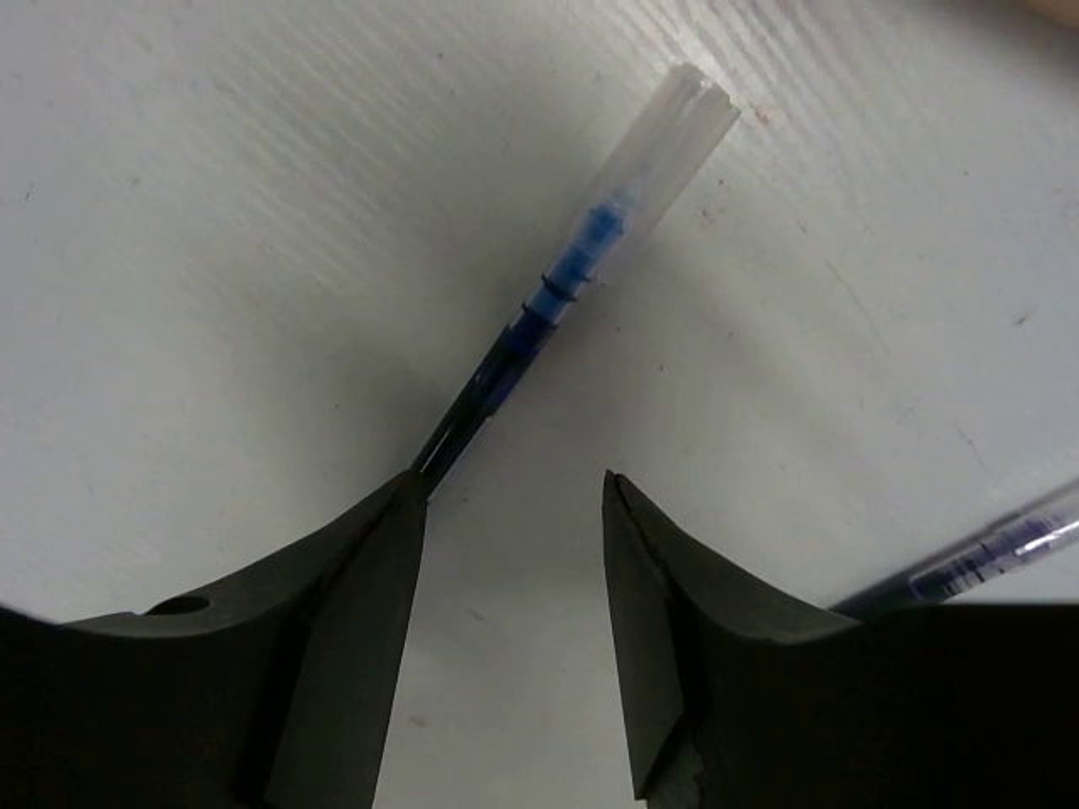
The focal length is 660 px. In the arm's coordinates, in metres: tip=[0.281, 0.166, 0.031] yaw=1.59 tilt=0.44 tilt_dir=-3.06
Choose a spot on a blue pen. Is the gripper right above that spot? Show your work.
Blue pen: pixel (687, 117)
Spot straight below the gripper: (518, 444)
Gap right in the image ≈ 0.034 m
Gap up in the image ≈ 0.076 m
Image right, in the arm's axes = (cos(yaw), sin(yaw)) = (cos(1.59), sin(1.59)) = (-0.019, 1.000)
Image up, in the arm's axes = (-sin(yaw), cos(yaw)) = (-1.000, -0.019)
Move = gap right × image right + gap up × image up = 0.034 × (-0.019, 1.000) + 0.076 × (-1.000, -0.019) = (-0.077, 0.033) m
New position = tip + move = (0.281, 0.166) + (-0.077, 0.033) = (0.204, 0.199) m
Length of the move = √((-0.077)² + 0.033²) = 0.084 m
Lined up (within 0.02 m)? 0.084 ≥ 0.02, so no
